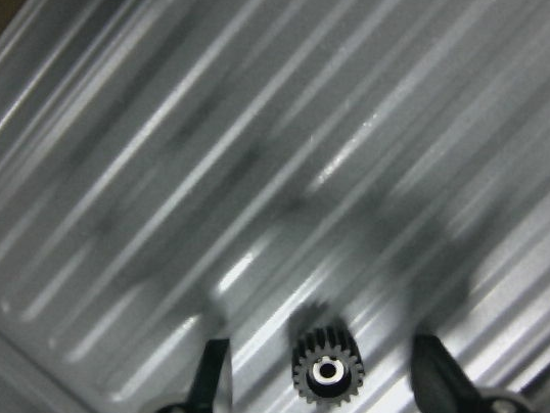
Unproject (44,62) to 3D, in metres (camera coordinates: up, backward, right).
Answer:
(0.044, -0.145, -0.070)

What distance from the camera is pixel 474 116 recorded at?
0.138m

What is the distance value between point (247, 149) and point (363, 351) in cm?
7.4

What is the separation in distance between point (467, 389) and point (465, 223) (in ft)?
0.159

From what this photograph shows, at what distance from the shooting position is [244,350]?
0.510 ft

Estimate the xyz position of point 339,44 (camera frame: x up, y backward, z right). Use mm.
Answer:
(48, -138, 19)

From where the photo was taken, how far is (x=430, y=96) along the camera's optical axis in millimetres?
138

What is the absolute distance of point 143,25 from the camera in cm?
14.2

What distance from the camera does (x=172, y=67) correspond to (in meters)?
0.143

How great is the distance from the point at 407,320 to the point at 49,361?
0.388ft

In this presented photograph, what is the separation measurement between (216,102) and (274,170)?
0.088 feet

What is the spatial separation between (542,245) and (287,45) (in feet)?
0.321

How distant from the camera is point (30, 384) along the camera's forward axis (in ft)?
0.536

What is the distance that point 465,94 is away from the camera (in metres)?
0.138

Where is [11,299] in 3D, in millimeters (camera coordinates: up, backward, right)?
(-30, -159, -87)

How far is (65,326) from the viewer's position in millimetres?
159

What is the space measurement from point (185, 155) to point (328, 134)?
0.146 feet

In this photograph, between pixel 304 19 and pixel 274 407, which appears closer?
pixel 304 19

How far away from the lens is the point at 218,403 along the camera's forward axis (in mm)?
130
